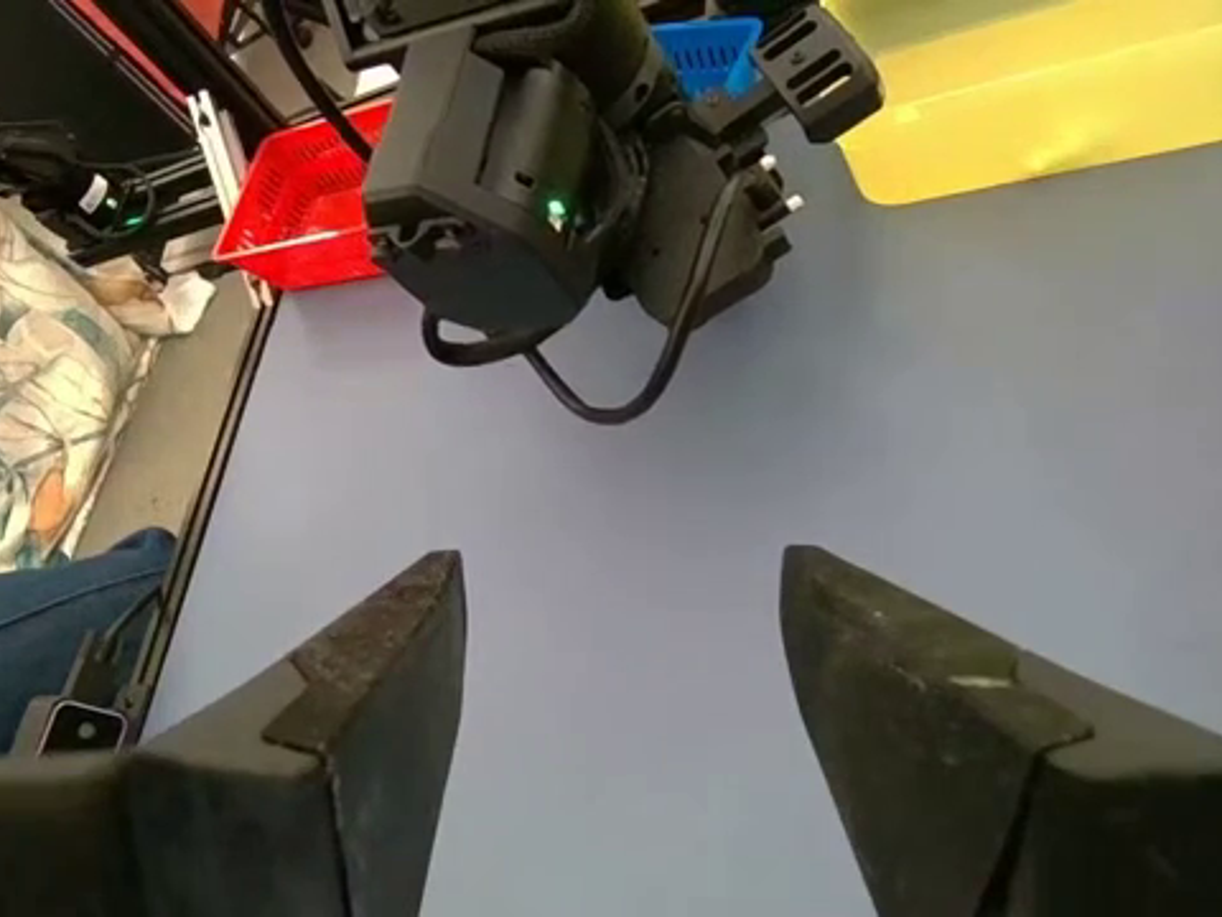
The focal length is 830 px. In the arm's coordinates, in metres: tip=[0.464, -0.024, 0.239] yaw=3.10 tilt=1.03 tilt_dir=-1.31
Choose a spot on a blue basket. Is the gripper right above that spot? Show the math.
Blue basket: pixel (706, 47)
Spot straight below the gripper: (870, 853)
Offset right in the image ≈ 0.006 m, ignoring height (the point only appears left of the landing spot because of the viewpoint)
Offset up in the image ≈ 0.388 m
Image right, in the arm's axes = (cos(yaw), sin(yaw)) = (cos(3.10), sin(3.10)) = (-0.999, 0.042)
Image up, in the arm's axes = (-sin(yaw), cos(yaw)) = (-0.042, -0.999)
Move = offset right * image right + offset up * image up = 0.006 * (-0.999, 0.042) + 0.388 * (-0.042, -0.999) = (-0.022, -0.387) m
New position = tip + move = (0.464, -0.024) + (-0.022, -0.387) = (0.442, -0.411) m
Distance to move = sqrt((-0.022)^2 + (-0.387)^2) = 0.388 m
Lined up (within 0.02 m)? 0.388 >= 0.02, so no
